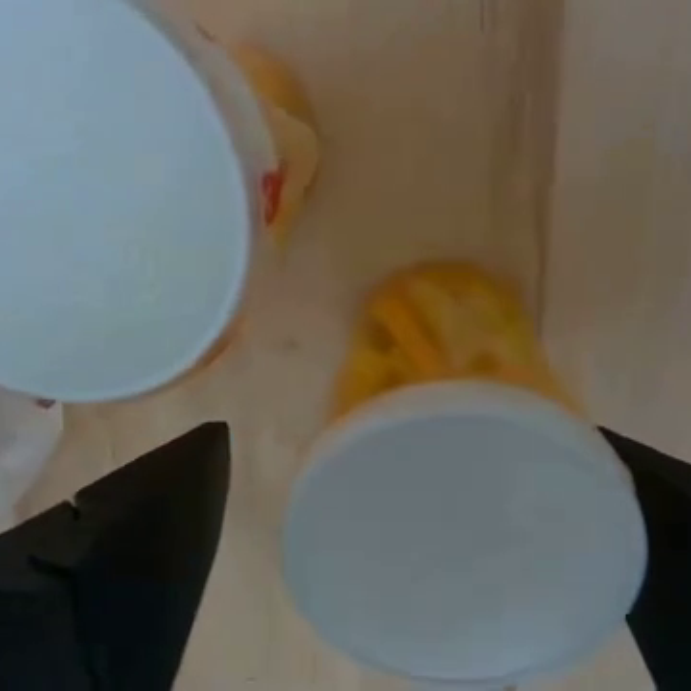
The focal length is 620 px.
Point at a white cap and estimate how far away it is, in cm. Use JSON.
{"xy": [467, 544], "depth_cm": 7.4}
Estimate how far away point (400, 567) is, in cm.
7.7
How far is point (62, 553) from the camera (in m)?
0.06
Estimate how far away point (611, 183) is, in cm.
12.2
